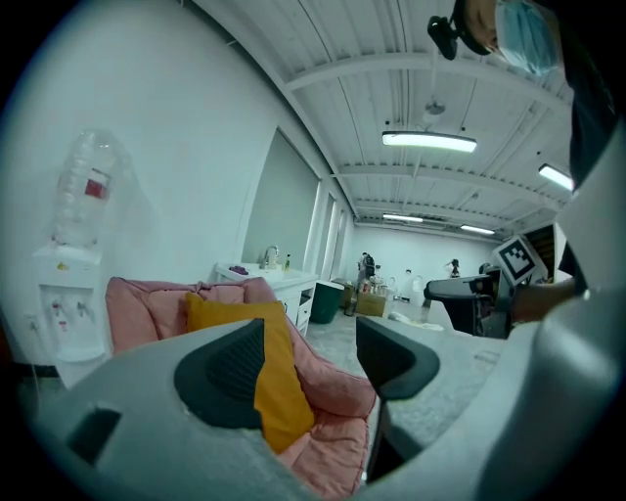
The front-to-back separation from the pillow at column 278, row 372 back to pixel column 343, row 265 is 14.6 feet.
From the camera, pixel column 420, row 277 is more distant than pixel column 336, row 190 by 2.3 feet.
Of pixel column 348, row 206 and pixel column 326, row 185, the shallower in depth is pixel column 326, row 185.
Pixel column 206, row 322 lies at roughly 1.1 feet from the camera.
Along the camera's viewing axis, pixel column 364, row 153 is 7.5 feet out.
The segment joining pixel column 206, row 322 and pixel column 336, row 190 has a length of 12.1 feet.
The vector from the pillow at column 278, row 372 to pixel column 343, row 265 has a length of 15.1 feet.
